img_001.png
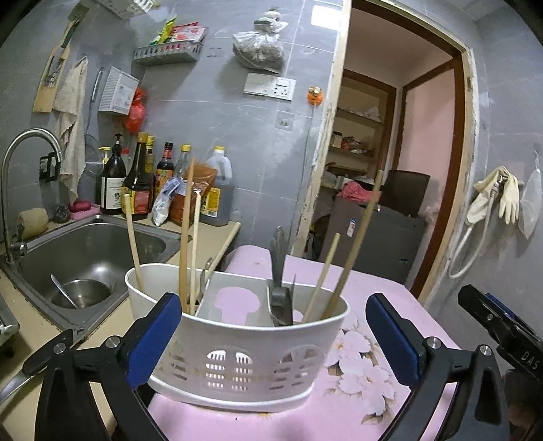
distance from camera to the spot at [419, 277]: 0.92 meters.
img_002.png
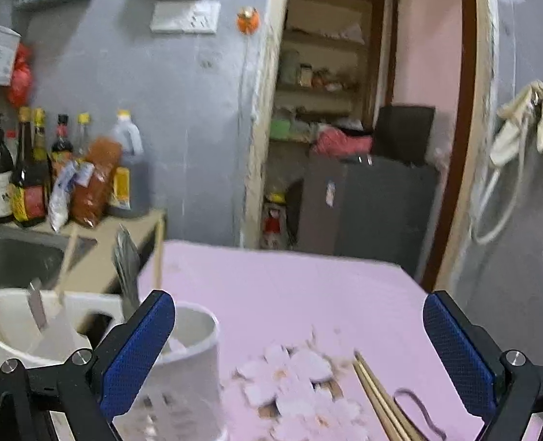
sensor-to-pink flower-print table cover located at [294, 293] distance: 0.44 meters.
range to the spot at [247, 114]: 0.70 meters.
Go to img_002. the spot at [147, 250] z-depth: 0.57 meters.
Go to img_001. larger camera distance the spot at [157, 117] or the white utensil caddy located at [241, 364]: The spot at [157, 117].
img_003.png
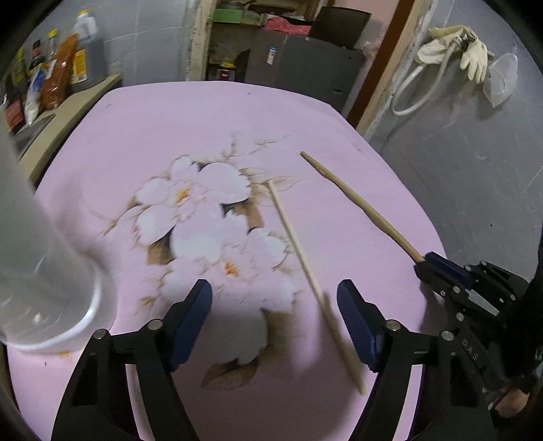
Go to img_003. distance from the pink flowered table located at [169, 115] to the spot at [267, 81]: 0.91 meters.
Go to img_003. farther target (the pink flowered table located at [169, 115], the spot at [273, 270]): The pink flowered table located at [169, 115].
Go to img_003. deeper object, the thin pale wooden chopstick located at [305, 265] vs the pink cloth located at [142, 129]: The pink cloth.
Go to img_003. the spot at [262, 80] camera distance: 0.93 meters.
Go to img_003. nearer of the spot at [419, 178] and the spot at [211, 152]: The spot at [211, 152].
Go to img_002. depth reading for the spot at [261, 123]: 0.72 meters.
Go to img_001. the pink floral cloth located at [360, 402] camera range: 0.17 meters.
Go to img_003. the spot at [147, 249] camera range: 0.12 meters.
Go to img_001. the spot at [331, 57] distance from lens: 0.63 meters.
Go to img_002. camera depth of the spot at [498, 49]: 0.65 meters.
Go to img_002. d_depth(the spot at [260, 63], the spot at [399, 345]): 0.33 meters.
